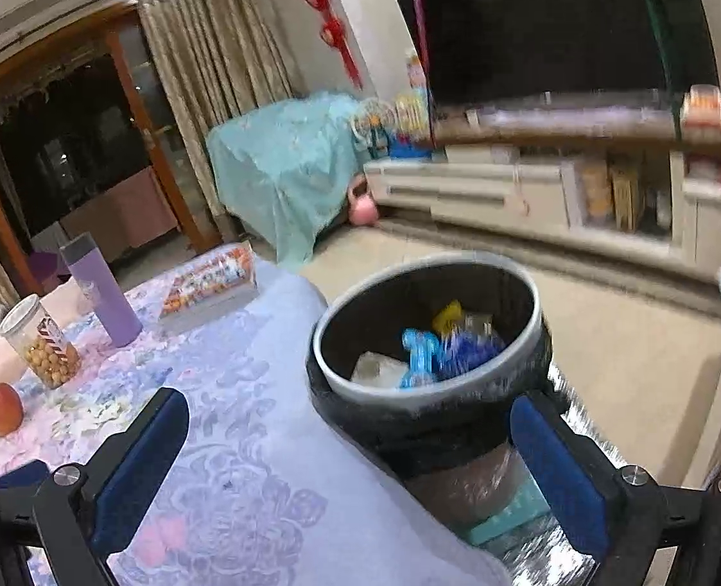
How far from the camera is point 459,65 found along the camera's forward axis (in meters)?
1.342

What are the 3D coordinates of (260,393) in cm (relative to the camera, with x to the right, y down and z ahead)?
(-9.2, 9.3, 35.0)

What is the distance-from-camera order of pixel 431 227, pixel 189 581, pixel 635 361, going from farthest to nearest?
pixel 431 227 > pixel 635 361 > pixel 189 581

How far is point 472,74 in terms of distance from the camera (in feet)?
4.351

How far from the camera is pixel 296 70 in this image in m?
2.692

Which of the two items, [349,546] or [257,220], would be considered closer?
[349,546]

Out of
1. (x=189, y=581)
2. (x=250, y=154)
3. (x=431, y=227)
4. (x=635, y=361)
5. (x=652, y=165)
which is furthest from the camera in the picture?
(x=250, y=154)

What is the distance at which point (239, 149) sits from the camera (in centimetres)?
218.7

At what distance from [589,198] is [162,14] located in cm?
283.7

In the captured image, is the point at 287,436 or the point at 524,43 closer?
the point at 287,436

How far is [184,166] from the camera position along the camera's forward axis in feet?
8.692

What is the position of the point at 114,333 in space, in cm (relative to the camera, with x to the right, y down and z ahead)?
(-40.7, 7.1, 56.4)

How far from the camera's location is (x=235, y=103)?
2.524m

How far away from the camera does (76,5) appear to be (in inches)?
64.61

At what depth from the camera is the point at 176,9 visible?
6.709ft

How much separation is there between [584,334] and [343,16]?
78.27 inches

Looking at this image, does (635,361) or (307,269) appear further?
(307,269)

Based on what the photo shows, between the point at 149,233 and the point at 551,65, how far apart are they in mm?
3722

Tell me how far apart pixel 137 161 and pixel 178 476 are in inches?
147.40

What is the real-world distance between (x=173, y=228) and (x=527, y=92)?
348.4 centimetres

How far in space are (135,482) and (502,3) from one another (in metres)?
1.509

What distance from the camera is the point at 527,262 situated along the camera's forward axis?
1.299m

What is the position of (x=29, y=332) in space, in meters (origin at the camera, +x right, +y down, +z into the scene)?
(-0.543, 0.072, 0.480)
